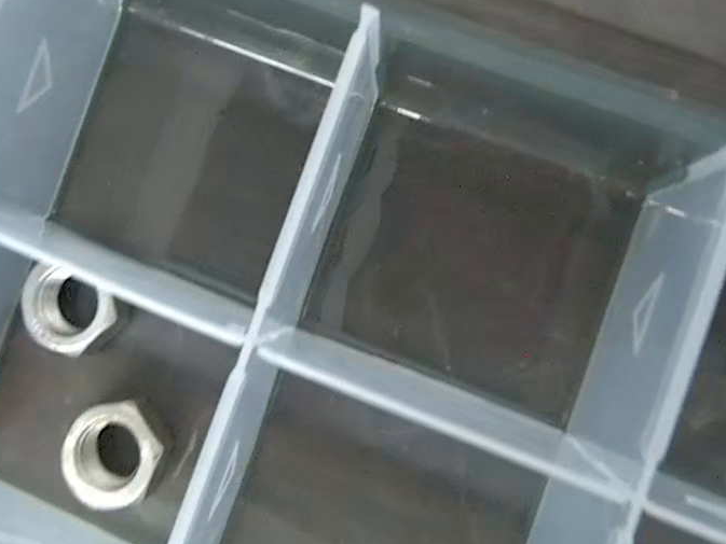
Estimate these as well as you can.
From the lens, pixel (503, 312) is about 19cm away.
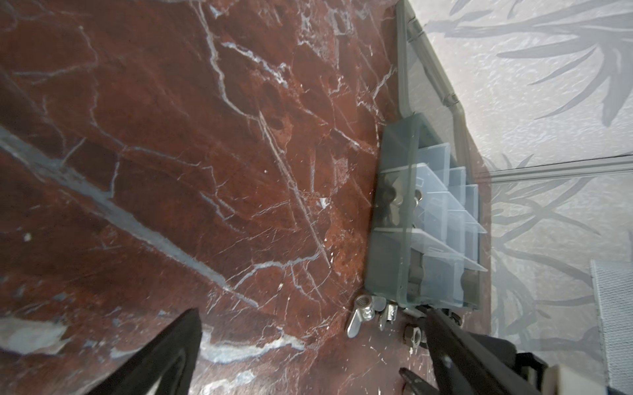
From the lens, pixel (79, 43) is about 11cm away.
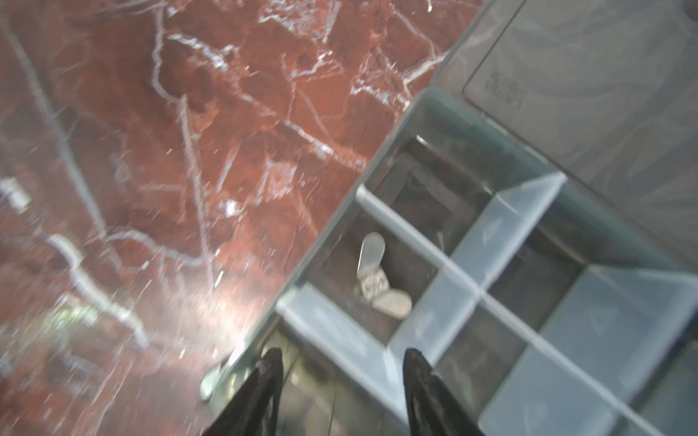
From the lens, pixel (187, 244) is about 19cm away.
